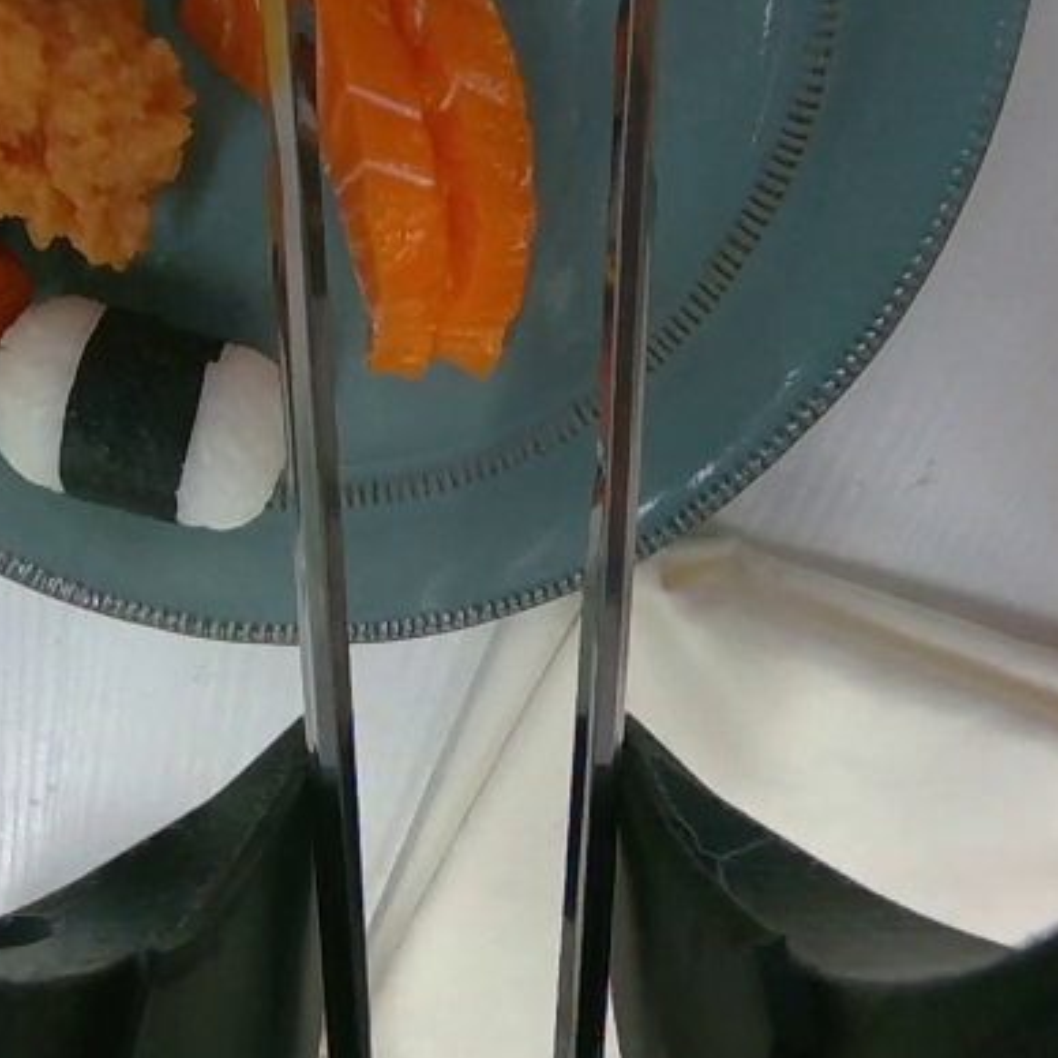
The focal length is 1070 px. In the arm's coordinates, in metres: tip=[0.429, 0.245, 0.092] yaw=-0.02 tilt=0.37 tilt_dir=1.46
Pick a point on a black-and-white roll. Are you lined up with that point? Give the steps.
Black-and-white roll: at (126, 410)
Where the gripper would land: (456, 531)
Error right in the picture ≈ -0.052 m
Error up in the picture ≈ 0.033 m
Picture right, in the arm's axes = (cos(yaw), sin(yaw)) = (cos(-0.02), sin(-0.02)) = (1.000, -0.020)
Picture up, in the arm's axes = (-sin(yaw), cos(yaw)) = (0.020, 1.000)
Move = error right × picture right + error up × picture up = -0.052 × (1.000, -0.020) + 0.033 × (0.020, 1.000) = (-0.051, 0.034) m
New position = tip + move = (0.429, 0.245) + (-0.051, 0.034) = (0.378, 0.279) m
Length of the move = √((-0.051)² + 0.034²) = 0.061 m
Lined up (within 0.02 m)? 0.061 ≥ 0.02, so no
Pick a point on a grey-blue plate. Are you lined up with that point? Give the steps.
Grey-blue plate: at (835, 74)
Where the gripper would land: (456, 531)
Error right in the picture ≈ 0.059 m
Error up in the picture ≈ 0.079 m
Picture right, in the arm's axes = (cos(yaw), sin(yaw)) = (cos(-0.02), sin(-0.02)) = (1.000, -0.020)
Picture up, in the arm's axes = (-sin(yaw), cos(yaw)) = (0.020, 1.000)
Move = error right × picture right + error up × picture up = 0.059 × (1.000, -0.020) + 0.079 × (0.020, 1.000) = (0.061, 0.078) m
New position = tip + move = (0.429, 0.245) + (0.061, 0.078) = (0.490, 0.323) m
Length of the move = √(0.061² + 0.078²) = 0.099 m
Lined up (within 0.02 m)? 0.099 ≥ 0.02, so no
